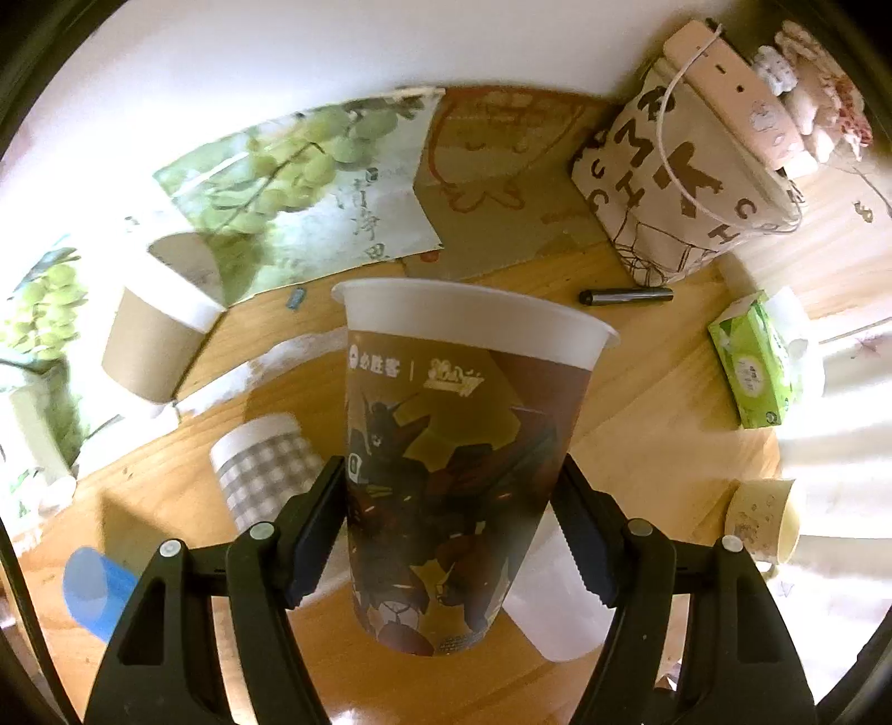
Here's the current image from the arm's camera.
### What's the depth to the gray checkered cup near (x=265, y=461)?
5.3 in

